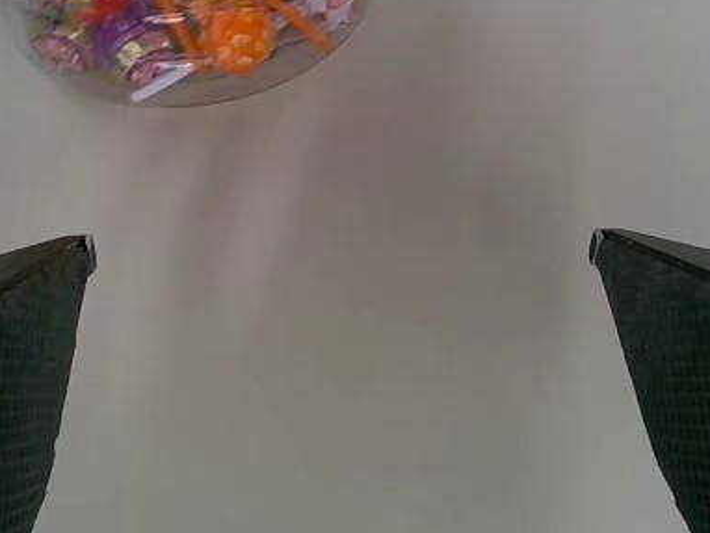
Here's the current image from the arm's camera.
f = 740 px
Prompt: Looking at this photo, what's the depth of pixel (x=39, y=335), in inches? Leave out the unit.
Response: 3.2

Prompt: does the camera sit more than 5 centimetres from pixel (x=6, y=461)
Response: Yes

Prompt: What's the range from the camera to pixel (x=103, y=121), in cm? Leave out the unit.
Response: 24.9

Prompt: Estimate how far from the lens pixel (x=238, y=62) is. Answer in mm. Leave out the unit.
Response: 240

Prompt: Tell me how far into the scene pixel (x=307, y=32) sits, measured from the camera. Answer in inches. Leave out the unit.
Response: 9.6

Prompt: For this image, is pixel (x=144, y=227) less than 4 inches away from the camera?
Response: No

